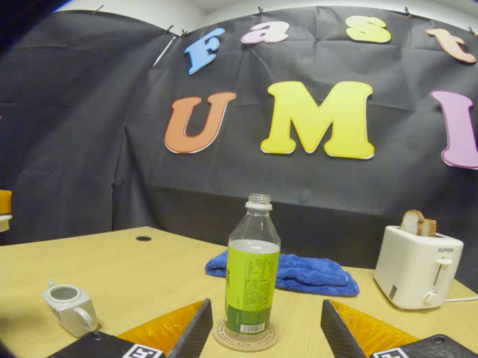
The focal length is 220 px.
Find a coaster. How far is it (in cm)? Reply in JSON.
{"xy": [256, 342], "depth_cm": 23.2}
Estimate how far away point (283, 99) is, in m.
0.67
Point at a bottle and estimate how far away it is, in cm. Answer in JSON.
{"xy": [256, 243], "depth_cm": 22.2}
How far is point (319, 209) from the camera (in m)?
0.61
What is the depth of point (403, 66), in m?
0.53
